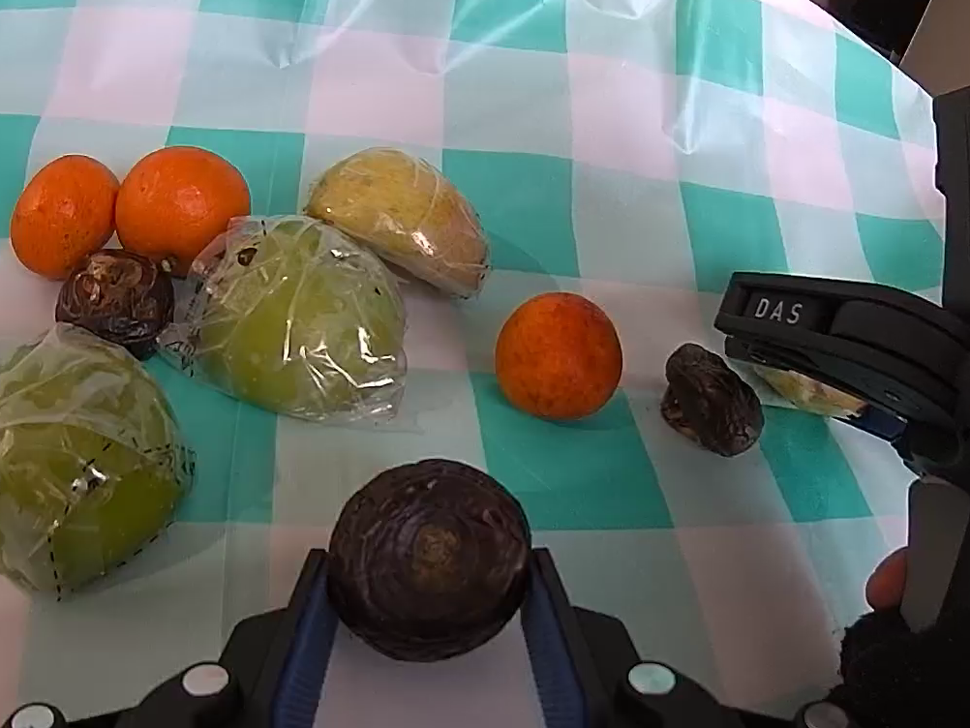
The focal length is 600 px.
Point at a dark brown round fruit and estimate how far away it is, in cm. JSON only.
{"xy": [429, 560], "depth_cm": 10.8}
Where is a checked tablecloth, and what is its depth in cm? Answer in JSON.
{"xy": [337, 27], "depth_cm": 21.5}
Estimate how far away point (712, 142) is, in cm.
24.8
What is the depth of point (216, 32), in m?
0.202
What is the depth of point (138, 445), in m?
0.115
